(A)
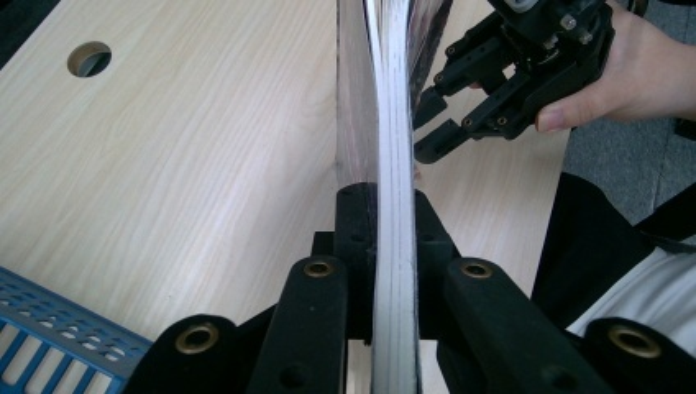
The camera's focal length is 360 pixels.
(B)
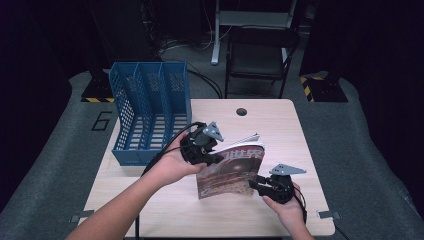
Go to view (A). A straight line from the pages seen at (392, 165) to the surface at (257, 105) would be 33 centimeters long.
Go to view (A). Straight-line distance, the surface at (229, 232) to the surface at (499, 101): 25 centimeters.
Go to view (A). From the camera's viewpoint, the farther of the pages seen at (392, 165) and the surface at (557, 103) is the surface at (557, 103).
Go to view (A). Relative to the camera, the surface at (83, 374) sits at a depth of 30 centimeters.
